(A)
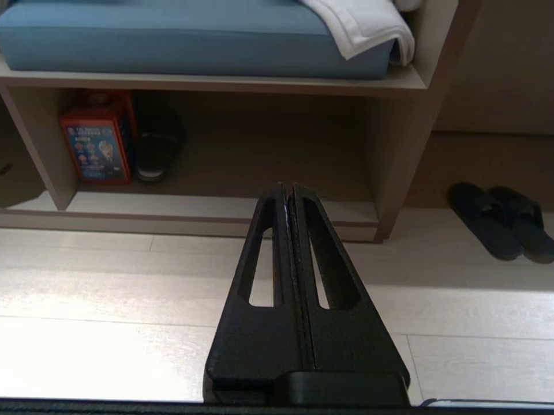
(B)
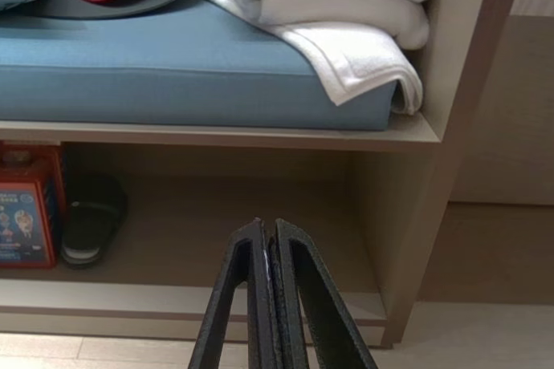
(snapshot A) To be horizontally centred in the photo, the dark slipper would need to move left.
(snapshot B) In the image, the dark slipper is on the left.
